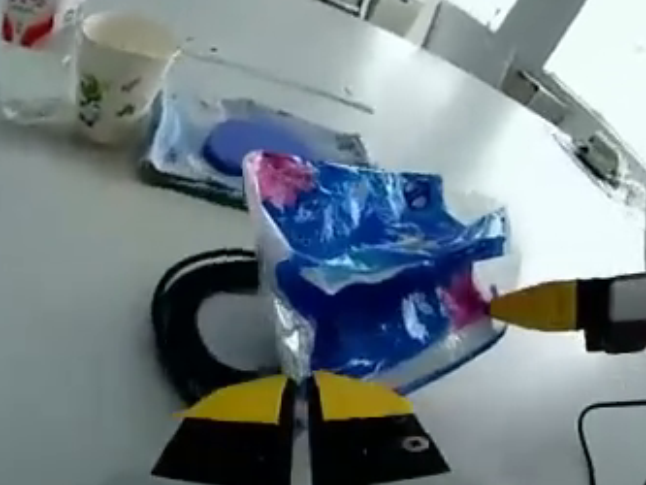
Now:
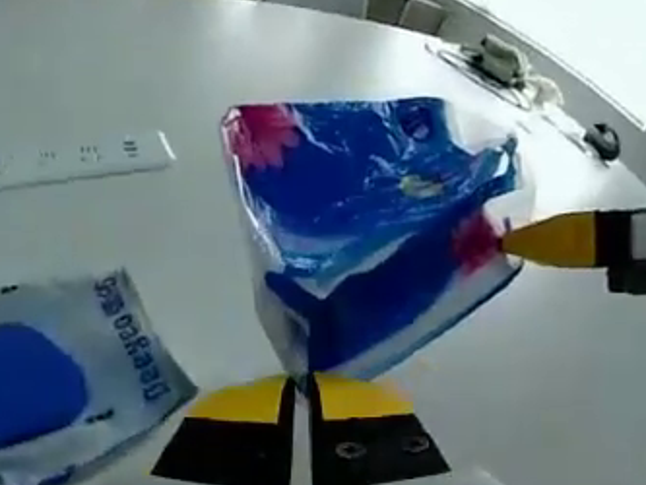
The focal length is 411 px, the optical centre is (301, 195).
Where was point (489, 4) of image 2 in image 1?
[603, 112]
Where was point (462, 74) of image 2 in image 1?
[569, 158]
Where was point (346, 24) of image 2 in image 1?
[484, 89]
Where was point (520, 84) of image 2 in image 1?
[615, 182]
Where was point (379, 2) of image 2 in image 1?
[514, 84]
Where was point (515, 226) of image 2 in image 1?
moved
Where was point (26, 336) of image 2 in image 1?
[291, 139]
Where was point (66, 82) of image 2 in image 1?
[297, 43]
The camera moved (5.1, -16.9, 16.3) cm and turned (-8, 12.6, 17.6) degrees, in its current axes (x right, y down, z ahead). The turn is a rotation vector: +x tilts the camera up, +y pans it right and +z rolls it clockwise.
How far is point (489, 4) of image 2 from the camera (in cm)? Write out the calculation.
Match in image 1: (603, 112)
Lens distortion: too large to triangulate
Estimated depth: about 202.9 cm
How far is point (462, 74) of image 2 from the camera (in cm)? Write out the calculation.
Match in image 1: (569, 158)
Lens distortion: too large to triangulate
Estimated depth: about 110.7 cm
